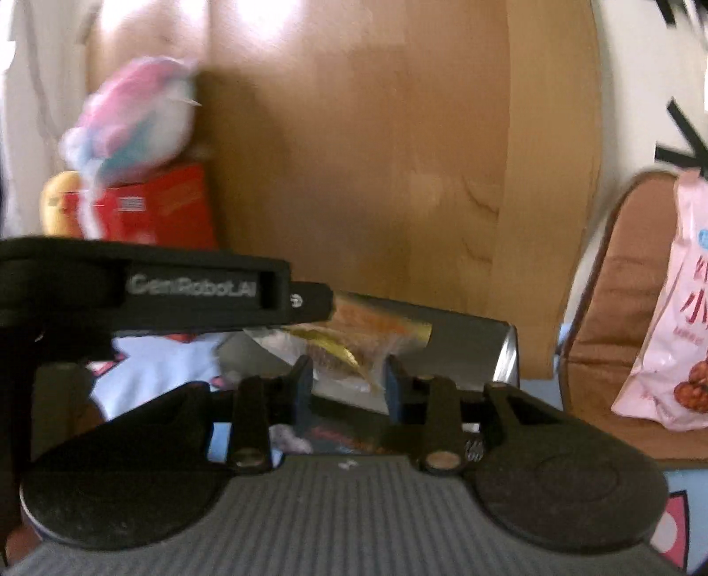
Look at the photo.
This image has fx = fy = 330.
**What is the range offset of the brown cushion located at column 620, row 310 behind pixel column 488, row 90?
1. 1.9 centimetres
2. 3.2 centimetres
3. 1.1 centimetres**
2. 3.2 centimetres

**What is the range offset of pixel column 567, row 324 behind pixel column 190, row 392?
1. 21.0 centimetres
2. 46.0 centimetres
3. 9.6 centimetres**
1. 21.0 centimetres

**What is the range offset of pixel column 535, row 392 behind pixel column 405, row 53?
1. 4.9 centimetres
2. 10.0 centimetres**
1. 4.9 centimetres

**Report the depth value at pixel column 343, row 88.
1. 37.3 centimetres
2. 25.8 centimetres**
2. 25.8 centimetres

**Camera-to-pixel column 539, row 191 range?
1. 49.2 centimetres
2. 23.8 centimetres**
2. 23.8 centimetres

